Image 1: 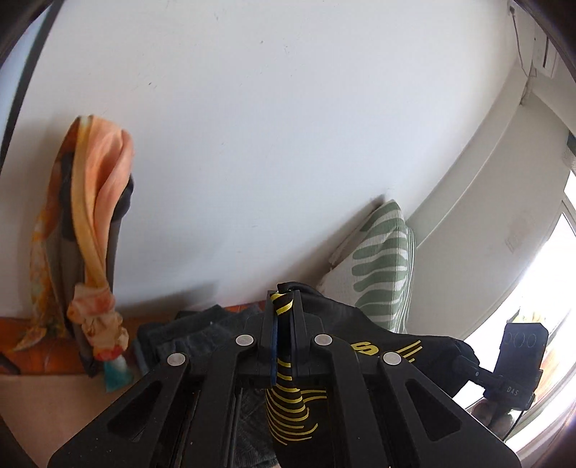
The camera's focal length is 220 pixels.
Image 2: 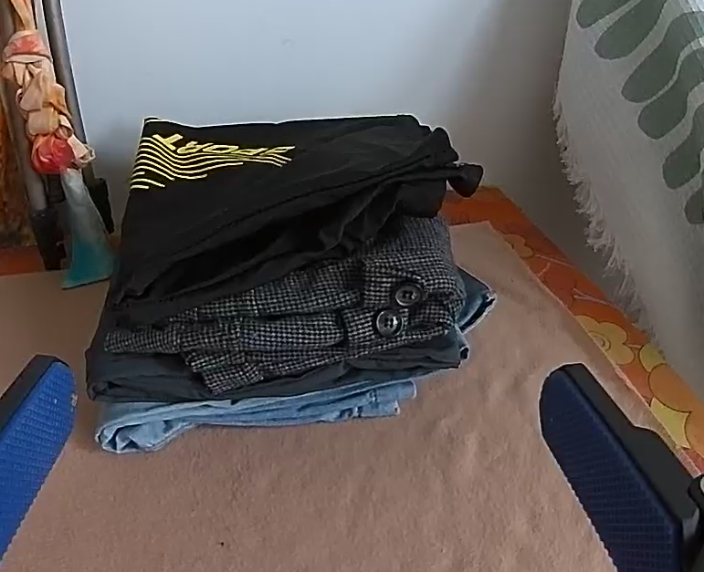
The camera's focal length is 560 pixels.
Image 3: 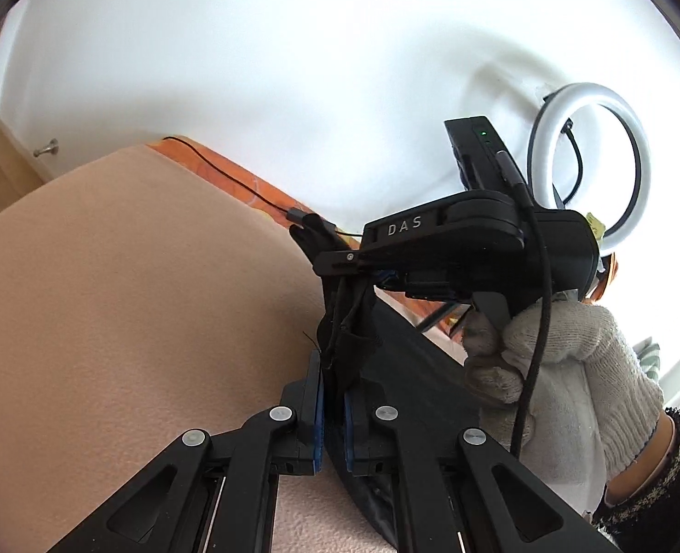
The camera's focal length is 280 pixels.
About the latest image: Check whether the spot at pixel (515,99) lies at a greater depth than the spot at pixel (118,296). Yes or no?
yes
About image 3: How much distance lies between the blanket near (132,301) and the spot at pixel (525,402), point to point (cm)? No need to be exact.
25cm
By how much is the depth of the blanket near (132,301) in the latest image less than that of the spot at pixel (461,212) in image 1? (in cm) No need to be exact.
64cm
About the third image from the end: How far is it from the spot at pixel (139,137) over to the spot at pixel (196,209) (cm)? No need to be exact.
10cm
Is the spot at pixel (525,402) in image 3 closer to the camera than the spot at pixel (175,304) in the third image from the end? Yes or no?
yes
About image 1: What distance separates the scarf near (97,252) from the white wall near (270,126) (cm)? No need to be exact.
18cm
